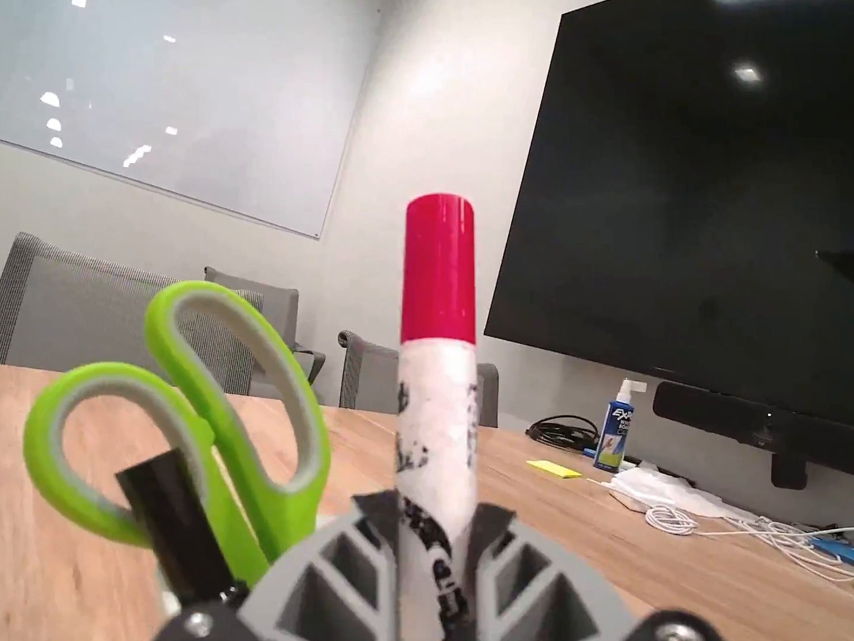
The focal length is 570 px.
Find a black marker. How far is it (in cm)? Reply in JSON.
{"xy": [173, 527], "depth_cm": 12.7}
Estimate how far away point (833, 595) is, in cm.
61.9
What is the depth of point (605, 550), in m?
0.61
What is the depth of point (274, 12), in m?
2.42
